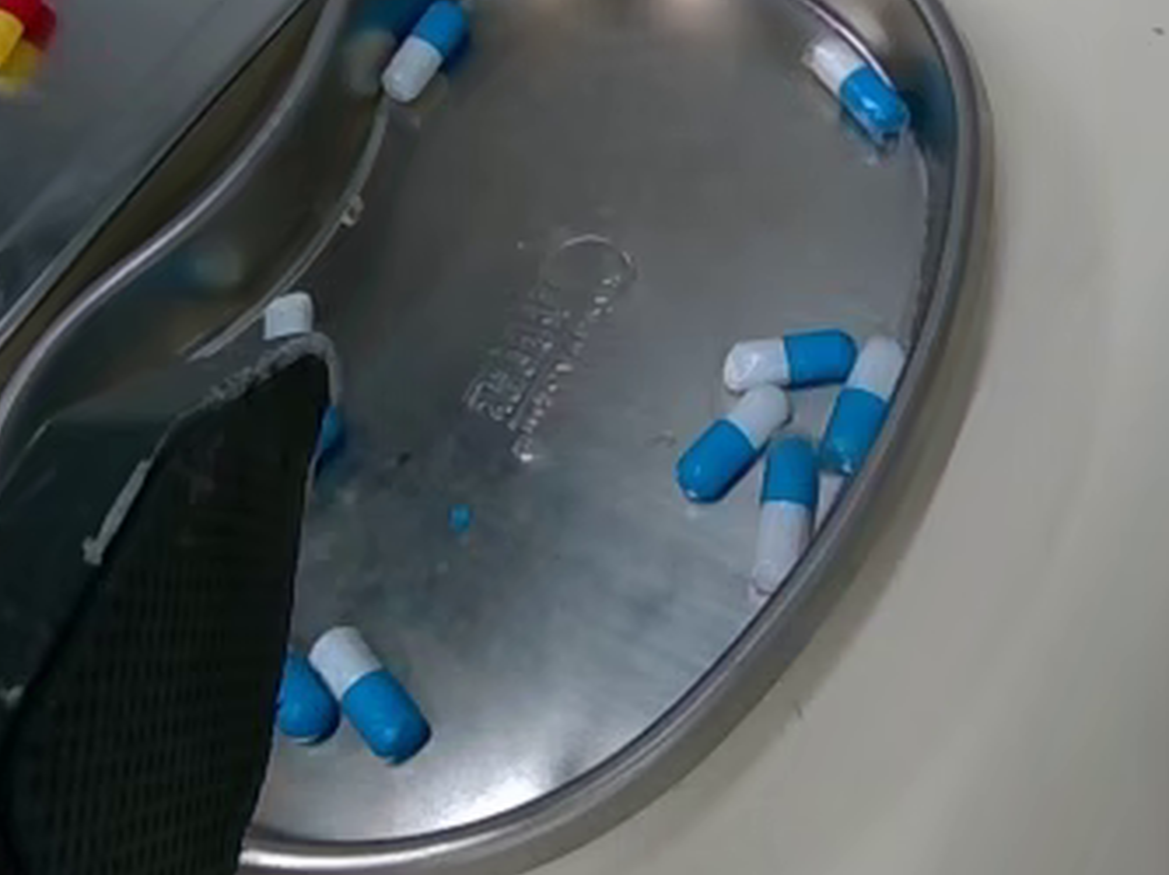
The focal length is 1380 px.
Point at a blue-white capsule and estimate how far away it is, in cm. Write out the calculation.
Location: (862, 404)
Opposite edges: (830, 470), (894, 342)
Size in the image = sqrt((894 - 830)^2 + (470 - 342)^2) = 143 px
True size ≈ 2.2 cm
Depth = focal length * true size / size in the image = 1380 * 2.2 / 143 = 21.2 cm
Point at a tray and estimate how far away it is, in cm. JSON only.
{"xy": [537, 253], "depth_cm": 22.1}
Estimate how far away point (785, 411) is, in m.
0.202
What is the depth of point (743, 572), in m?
0.191
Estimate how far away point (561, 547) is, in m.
0.194
